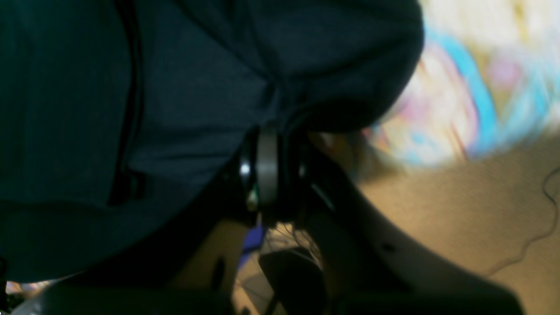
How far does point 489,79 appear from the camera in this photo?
0.08 m

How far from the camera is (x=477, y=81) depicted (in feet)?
0.28

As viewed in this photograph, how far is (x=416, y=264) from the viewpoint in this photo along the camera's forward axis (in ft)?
0.16

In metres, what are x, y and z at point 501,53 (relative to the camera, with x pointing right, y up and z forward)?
(0.074, 0.035, 0.079)

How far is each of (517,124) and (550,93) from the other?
0.040ft

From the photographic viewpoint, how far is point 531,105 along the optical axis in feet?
0.26

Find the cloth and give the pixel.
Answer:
(175, 87)

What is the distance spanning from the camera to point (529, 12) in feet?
0.24

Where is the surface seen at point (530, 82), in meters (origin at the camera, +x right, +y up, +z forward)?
(0.083, 0.025, 0.078)

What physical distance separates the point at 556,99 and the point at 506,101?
0.044 ft

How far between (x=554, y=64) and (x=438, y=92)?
0.106 ft

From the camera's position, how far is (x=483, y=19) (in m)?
0.08

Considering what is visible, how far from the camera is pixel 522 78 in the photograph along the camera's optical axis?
79mm

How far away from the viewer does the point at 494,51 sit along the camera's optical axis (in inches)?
3.12
